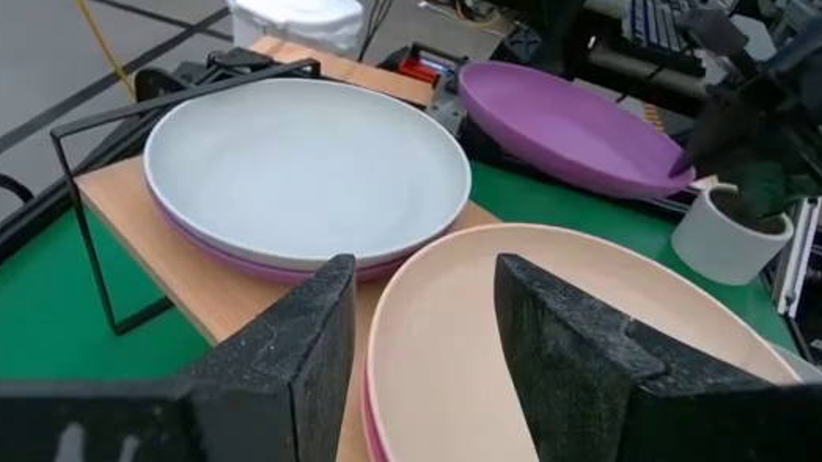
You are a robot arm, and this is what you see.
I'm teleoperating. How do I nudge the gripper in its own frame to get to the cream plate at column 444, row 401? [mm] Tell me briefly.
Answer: 18 mm to the right, 114 mm down and 92 mm forward.
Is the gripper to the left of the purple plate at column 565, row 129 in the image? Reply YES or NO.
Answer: YES
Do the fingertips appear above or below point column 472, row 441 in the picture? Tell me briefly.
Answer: The fingertips appear above point column 472, row 441 in the picture.
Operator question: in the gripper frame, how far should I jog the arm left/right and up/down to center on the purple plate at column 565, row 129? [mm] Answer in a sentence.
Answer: You'd move 150 mm to the right and 43 mm down.
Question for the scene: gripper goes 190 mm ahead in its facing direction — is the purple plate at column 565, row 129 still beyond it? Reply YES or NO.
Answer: YES
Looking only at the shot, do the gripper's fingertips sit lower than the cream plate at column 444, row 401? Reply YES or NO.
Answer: NO.
